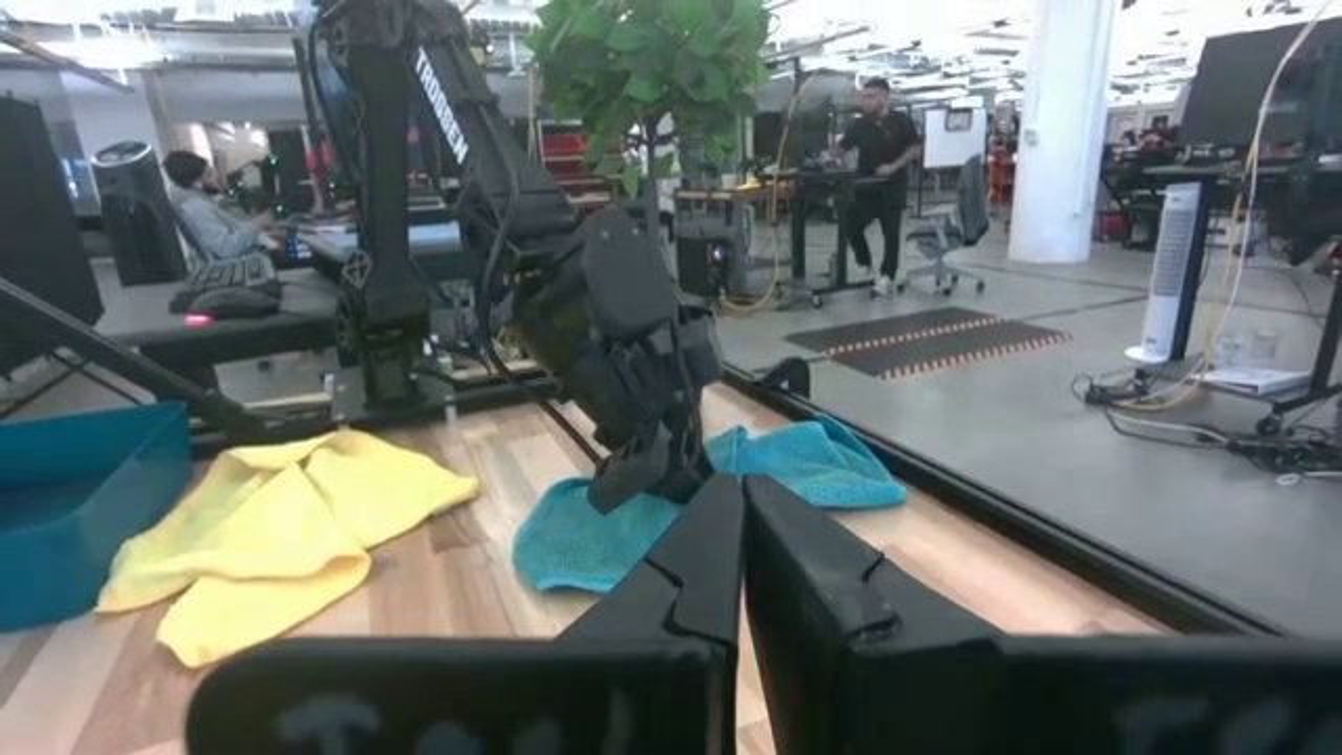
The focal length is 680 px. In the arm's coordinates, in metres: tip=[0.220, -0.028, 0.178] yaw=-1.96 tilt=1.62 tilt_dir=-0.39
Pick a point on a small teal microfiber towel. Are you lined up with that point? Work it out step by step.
Small teal microfiber towel: pixel (579, 548)
Spot straight below the gripper: below the picture
Error right in the picture: about -0.077 m
Error up in the picture: about 0.310 m
Picture right, in the arm's axes = (cos(yaw), sin(yaw)) = (cos(-1.96), sin(-1.96)) = (-0.379, -0.925)
Picture up, in the arm's axes = (-sin(yaw), cos(yaw)) = (0.925, -0.379)
Move = error right * picture right + error up * picture up = -0.077 * (-0.379, -0.925) + 0.310 * (0.925, -0.379) = (0.316, -0.046) m
Target = tip + move = (0.220, -0.028) + (0.316, -0.046) = (0.536, -0.074) m
Distance to move = sqrt(0.316^2 + (-0.046)^2) = 0.319 m
Lined up (within 0.02 m)? 0.319 >= 0.02, so no
